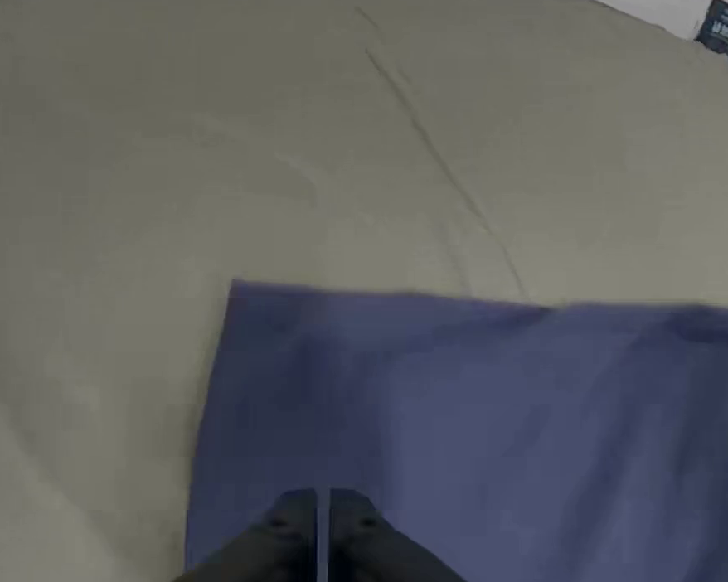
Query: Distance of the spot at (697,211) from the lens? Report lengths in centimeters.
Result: 33.2 centimeters or so.
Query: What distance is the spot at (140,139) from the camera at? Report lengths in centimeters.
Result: 28.4 centimeters from the camera.
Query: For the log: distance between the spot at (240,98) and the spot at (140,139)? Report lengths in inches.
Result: Roughly 3.3 inches.
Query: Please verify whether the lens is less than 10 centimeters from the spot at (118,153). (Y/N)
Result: N
